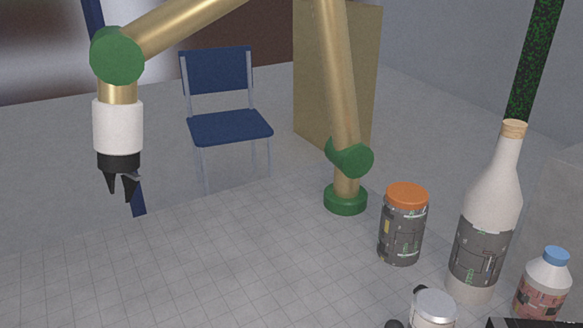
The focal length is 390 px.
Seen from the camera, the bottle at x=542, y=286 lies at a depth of 55.1 cm.
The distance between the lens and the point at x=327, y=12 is 64.2 cm.
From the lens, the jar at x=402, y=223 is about 65.9 cm away.
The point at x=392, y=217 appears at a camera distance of 66.5 cm.
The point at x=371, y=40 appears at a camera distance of 251.6 cm.
